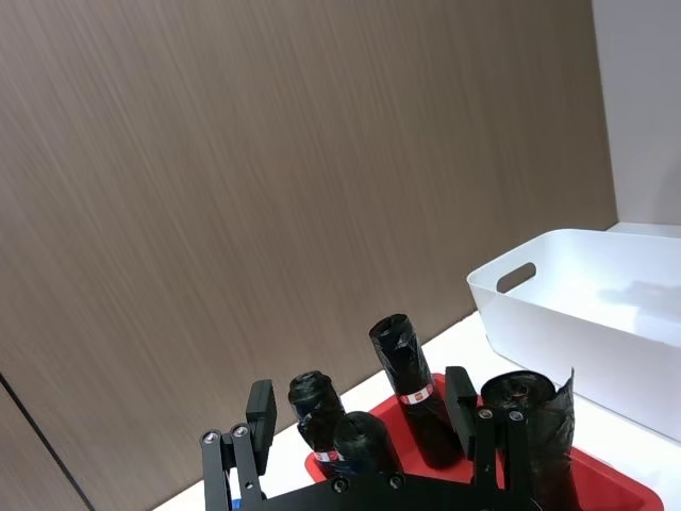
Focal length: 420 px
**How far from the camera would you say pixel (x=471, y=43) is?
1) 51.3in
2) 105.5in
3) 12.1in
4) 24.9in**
4)

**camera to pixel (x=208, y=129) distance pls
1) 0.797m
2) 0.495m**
2)

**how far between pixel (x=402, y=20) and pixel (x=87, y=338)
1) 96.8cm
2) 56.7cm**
2)

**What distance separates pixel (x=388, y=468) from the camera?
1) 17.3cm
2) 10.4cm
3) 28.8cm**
3)

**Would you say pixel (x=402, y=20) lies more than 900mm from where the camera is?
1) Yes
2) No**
2)

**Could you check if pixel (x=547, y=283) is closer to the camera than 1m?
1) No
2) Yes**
2)

